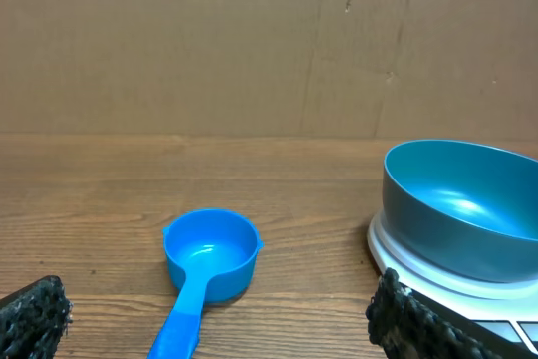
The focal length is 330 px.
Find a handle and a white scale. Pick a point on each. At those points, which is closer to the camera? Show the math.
Handle: pixel (175, 344), depth ≈ 20.4 cm
White scale: pixel (502, 305), depth ≈ 26.5 cm
Comparison: 20.4 < 26.5
Answer: handle
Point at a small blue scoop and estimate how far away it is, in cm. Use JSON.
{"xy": [212, 244], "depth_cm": 33.3}
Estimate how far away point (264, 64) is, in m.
0.555
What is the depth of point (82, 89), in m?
0.569
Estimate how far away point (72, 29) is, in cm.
52.0
